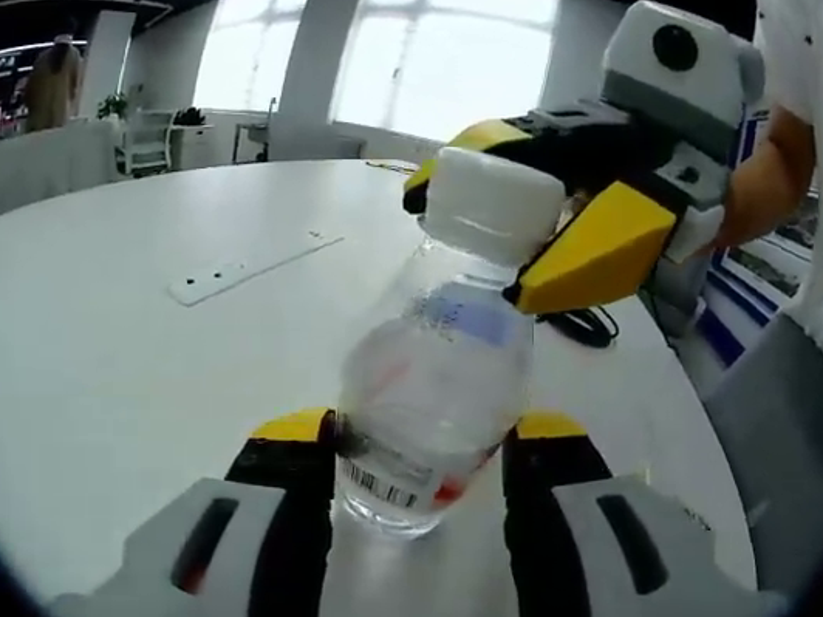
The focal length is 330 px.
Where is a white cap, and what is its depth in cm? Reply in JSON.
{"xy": [494, 207], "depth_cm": 7.0}
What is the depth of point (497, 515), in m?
0.148
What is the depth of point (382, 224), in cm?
61.8
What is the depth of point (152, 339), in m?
0.195
